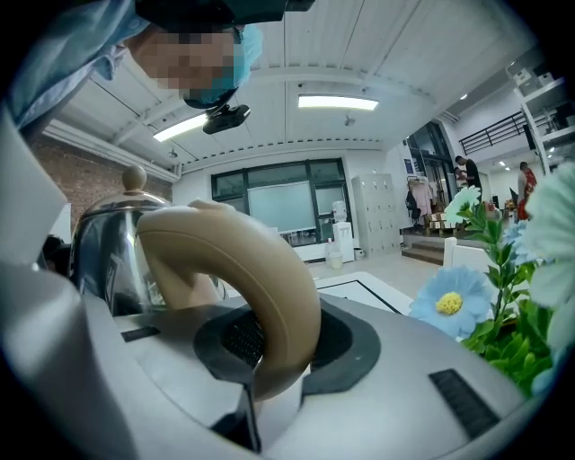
What's the camera depth reading for the spot at pixel (396,260)?
Somewhere near 2.14 metres.

So how far away from us is the spot at pixel (413,199) in this picture?
Looks like 2.76 metres.

What is the distance between the spot at pixel (236,190) and the spot at pixel (322,162), measured point to point?
About 2.39 metres, straight-line.

Camera distance of the spot at pixel (236,190)?
Roughly 3.37 metres from the viewpoint.

Range to the spot at pixel (322,162)?
Somewhere near 3.40 metres.

how far is it the spot at pixel (396,260) to the spot at pixel (413,199)
Roughly 1.91 metres.

